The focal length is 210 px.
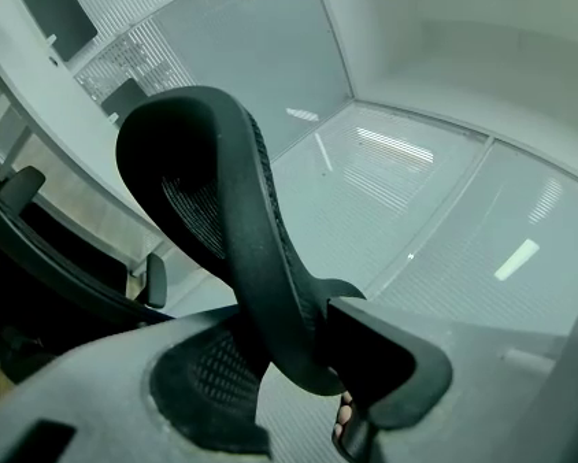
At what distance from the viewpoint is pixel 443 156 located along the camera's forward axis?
3.209 feet

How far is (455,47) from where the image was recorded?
1.31 m

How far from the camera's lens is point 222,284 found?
1180mm

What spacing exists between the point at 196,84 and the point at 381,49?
172.1 cm

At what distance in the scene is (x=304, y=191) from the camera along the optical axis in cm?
128.3

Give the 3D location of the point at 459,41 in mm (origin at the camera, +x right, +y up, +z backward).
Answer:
(1827, 1959, -1222)

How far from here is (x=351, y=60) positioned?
4.445 feet

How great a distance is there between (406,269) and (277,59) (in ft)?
4.93

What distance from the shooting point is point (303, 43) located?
112.2 cm

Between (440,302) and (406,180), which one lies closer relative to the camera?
(440,302)

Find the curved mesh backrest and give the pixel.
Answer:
(223, 202)

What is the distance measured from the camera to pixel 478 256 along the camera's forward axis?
2.254 ft

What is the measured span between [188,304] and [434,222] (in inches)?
56.56

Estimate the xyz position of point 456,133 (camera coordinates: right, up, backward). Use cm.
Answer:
(109.1, 60.4, -100.5)

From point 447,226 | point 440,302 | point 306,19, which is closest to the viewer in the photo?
point 440,302

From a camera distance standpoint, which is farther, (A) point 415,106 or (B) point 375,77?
(B) point 375,77

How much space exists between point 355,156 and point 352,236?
1.927 ft

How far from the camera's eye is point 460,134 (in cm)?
98.3
